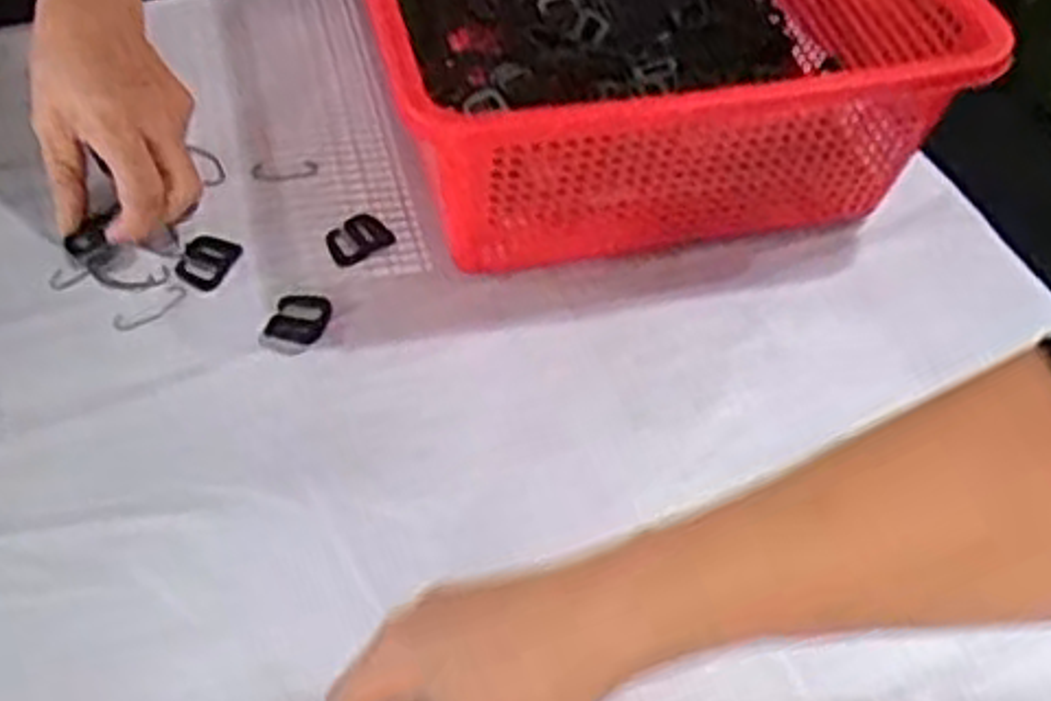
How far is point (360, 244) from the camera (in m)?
0.621
